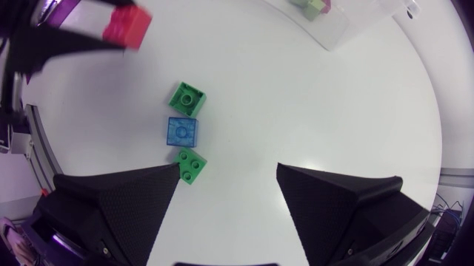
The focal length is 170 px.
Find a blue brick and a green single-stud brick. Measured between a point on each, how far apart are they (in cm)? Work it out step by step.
Blue brick: pixel (181, 137), depth ~ 18.0 cm
Green single-stud brick: pixel (188, 99), depth ~ 19.4 cm
Offset in the image plane ~ 4.4 cm
Depth offset = 19.4 - 18.0 = 1.4 cm
Straight-line distance = sqrt(offset in the image plane**2 + depth offset**2) = sqrt(4.4**2 + 1.4**2) = 4.6 cm
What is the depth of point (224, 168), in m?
0.197
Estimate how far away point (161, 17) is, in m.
0.217
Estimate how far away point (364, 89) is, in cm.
21.5
